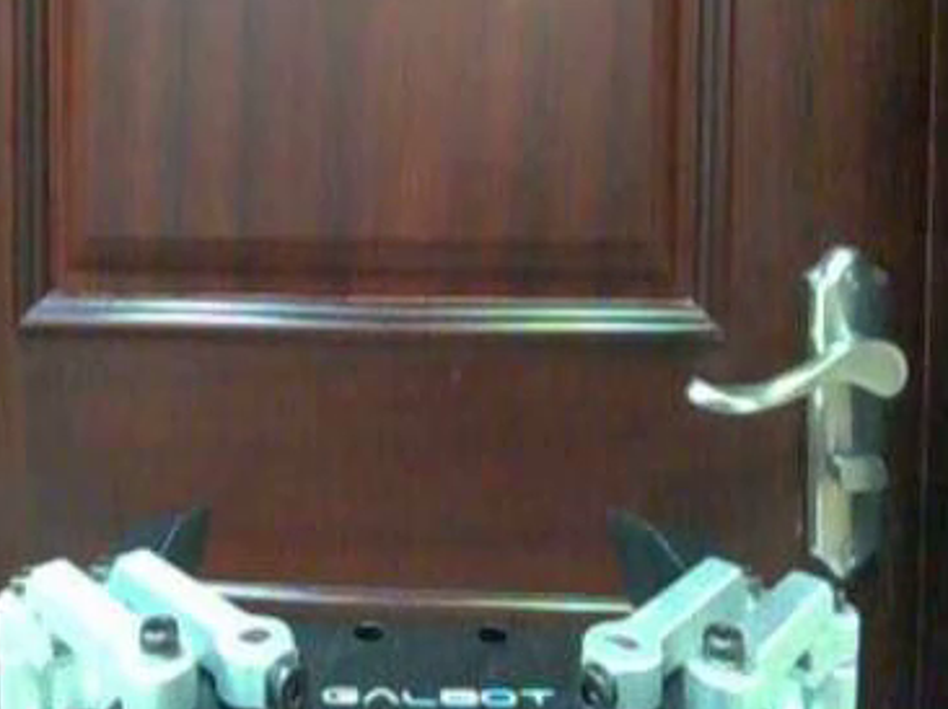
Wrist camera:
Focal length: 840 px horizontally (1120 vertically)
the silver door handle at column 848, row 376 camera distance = 17.9 in
